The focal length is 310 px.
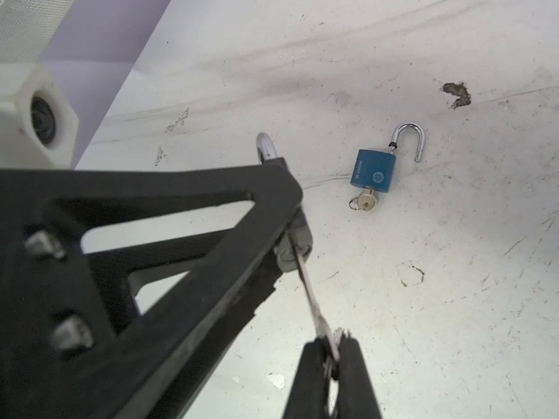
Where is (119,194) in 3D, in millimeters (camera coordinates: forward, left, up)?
(88, 41, 4)

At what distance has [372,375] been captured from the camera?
262mm

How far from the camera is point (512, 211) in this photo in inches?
8.98

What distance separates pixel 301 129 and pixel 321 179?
0.216ft

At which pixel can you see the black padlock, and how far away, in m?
(293, 242), 0.107 m

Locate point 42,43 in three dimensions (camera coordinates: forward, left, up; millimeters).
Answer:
(401, 279, 189)

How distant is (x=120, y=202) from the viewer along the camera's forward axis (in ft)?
0.29

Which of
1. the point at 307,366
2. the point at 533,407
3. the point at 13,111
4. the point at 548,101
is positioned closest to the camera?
the point at 307,366

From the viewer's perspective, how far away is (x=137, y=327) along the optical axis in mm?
70

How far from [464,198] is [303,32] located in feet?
0.92

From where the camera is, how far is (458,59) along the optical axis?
27.5 cm

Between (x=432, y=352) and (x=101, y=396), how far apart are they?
0.25 metres

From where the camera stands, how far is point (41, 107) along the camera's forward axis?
5.23 inches

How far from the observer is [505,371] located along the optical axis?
214 millimetres

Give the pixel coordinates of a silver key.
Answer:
(311, 295)

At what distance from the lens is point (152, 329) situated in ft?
0.23

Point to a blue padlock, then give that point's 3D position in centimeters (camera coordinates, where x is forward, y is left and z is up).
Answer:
(373,172), at (28.3, -9.1, 3.4)

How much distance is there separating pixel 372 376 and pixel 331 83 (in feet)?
0.93

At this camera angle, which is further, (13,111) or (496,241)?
(496,241)

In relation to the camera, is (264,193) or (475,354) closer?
(264,193)
